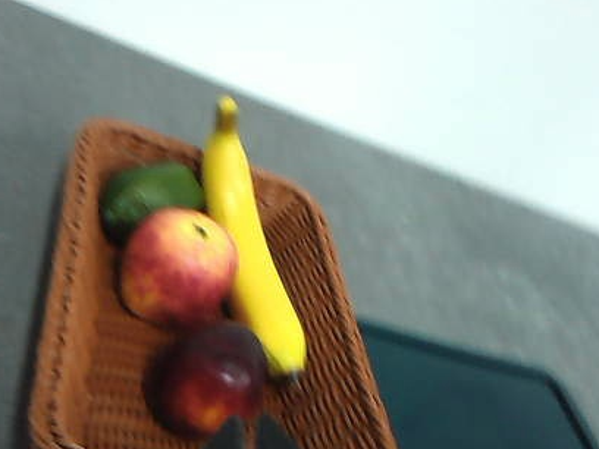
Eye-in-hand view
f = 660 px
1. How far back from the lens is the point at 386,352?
21.0 inches
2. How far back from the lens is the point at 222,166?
18.3 inches
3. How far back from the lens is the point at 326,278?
18.4 inches
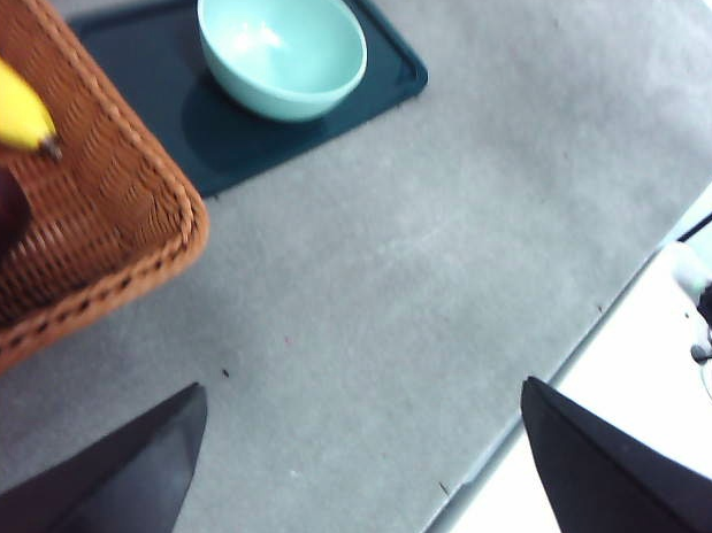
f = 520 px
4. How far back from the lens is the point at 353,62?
15.8 inches
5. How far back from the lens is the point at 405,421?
13.7 inches
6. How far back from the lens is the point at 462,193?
17.7 inches
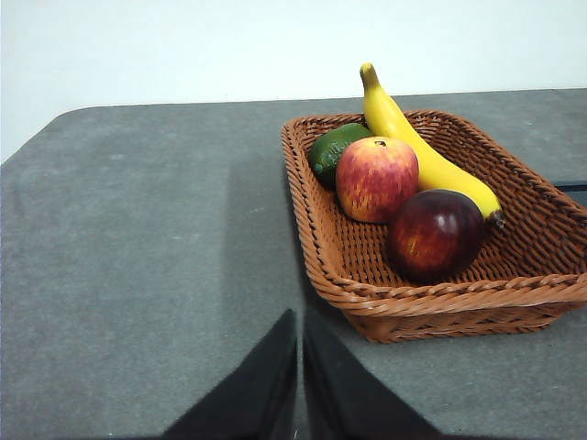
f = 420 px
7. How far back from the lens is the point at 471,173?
15.5 inches
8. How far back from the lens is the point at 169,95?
27.2 inches
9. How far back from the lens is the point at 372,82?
16.1 inches
